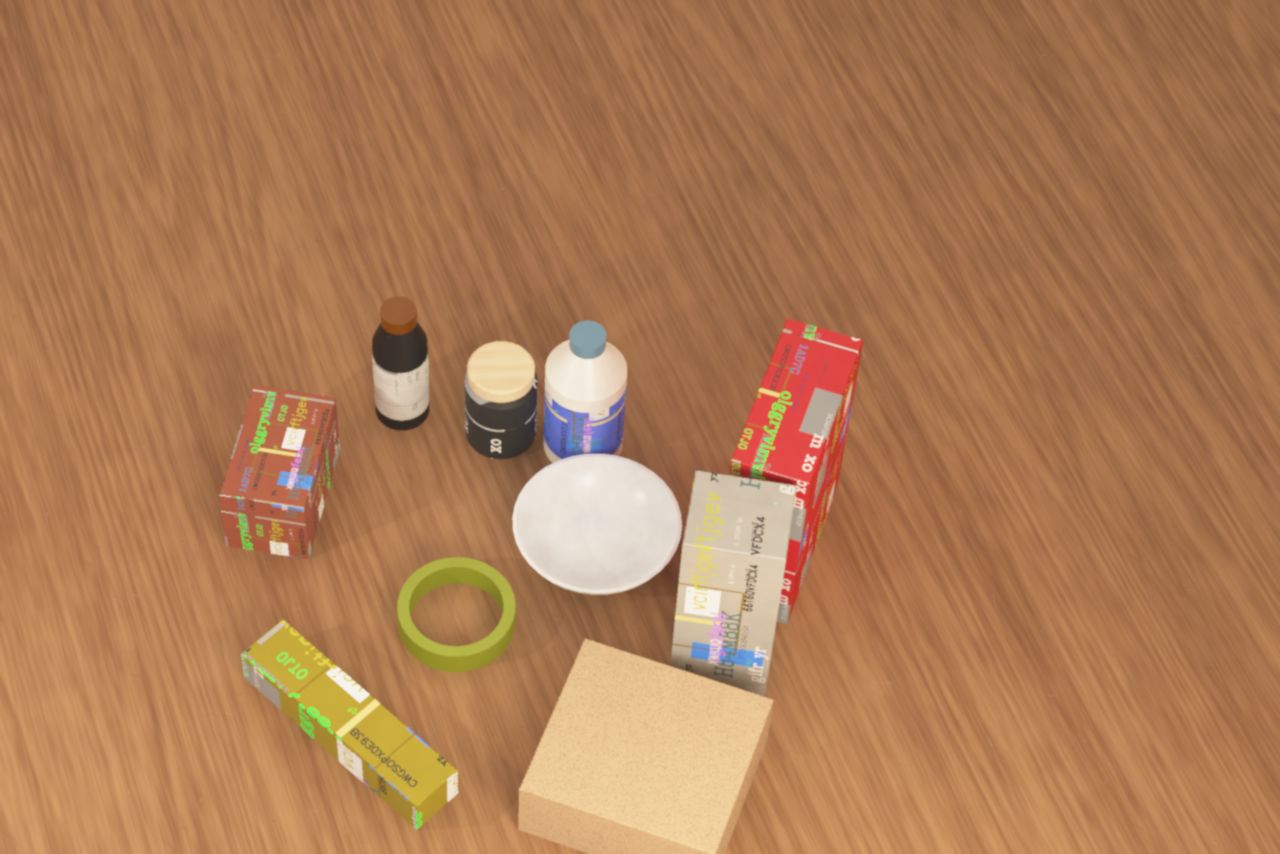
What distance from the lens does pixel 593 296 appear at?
2416mm

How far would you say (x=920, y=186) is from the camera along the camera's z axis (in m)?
2.512

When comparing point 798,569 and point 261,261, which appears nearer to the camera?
point 798,569

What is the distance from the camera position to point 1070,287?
2.447m

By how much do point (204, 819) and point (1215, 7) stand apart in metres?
1.288

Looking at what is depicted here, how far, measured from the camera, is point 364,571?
223.1 cm

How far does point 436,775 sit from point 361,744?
6.4cm

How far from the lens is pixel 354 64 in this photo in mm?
2572

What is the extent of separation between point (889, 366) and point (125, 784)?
29.68 inches

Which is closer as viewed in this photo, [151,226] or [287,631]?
[287,631]

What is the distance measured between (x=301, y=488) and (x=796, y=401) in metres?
0.408

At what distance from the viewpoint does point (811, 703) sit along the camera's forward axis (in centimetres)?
217.5

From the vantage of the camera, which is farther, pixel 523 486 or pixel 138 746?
pixel 523 486

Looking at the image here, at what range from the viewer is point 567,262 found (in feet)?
7.999

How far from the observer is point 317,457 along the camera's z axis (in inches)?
86.86

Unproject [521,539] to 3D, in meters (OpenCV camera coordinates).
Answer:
(-0.097, 0.092, 2.222)

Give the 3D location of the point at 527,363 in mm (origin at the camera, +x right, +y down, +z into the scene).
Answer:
(-93, -53, 2247)
